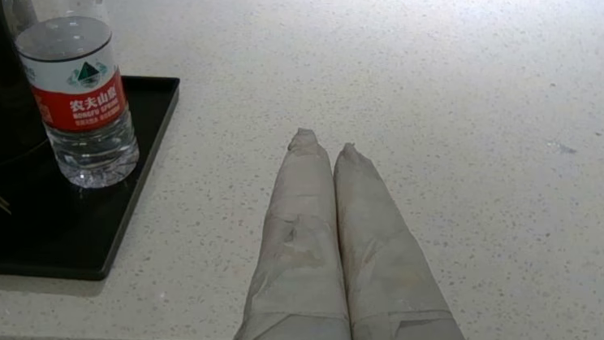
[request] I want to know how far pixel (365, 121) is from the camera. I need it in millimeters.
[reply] Estimated at 505 millimetres.
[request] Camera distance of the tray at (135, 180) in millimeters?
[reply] Estimated at 419 millimetres.
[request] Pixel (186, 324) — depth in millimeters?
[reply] Around 336 millimetres.
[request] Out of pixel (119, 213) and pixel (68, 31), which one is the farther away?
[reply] Pixel (119, 213), it's more distant.
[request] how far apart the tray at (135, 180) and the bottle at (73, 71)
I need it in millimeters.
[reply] About 103 millimetres.
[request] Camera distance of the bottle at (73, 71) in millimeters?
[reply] Depth: 351 millimetres.
